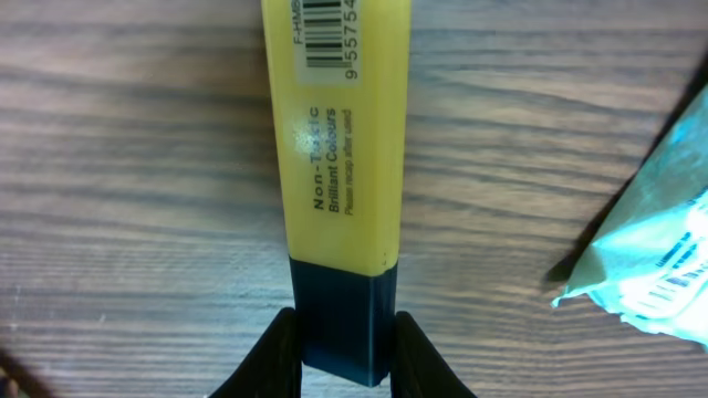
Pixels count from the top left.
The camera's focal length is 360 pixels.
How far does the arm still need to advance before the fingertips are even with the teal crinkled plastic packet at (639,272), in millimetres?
12
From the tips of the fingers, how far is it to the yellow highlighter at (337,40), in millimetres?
70
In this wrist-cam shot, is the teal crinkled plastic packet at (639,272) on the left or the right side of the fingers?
right
